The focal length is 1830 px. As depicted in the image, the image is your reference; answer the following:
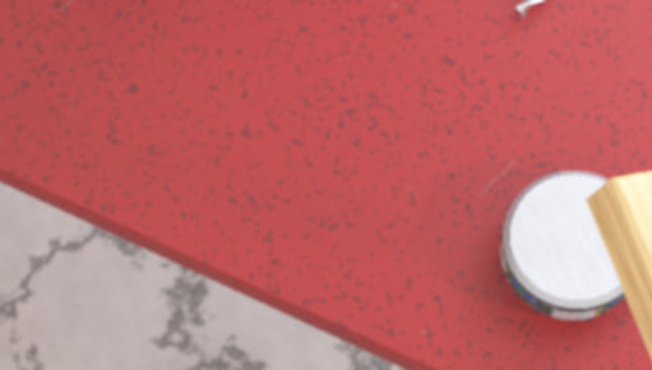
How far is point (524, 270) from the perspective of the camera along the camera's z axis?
1070 millimetres

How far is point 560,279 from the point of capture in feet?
3.503

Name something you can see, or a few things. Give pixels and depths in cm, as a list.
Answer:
- can (560, 250): 107.4 cm

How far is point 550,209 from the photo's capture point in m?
1.082

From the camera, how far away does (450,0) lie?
45.91 inches

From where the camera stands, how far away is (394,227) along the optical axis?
111.9 cm
